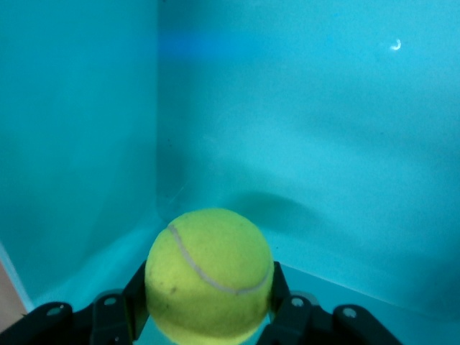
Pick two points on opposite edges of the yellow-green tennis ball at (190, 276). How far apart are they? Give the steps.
Real span ≈ 5.5 cm
Edge pixels: (145, 276), (272, 276)
Span in the image = 272 - 145 = 127 px
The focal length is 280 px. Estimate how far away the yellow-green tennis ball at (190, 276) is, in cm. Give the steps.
Depth = focal length * real span / span in the image = 280 * 5.5 / 127 = 12.1 cm
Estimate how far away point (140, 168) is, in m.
0.170
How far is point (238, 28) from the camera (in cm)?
13.3
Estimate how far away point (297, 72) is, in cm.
13.5
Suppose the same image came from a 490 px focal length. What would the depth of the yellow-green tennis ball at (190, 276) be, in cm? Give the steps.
Depth = focal length * real span / span in the image = 490 * 5.5 / 127 = 21.2 cm
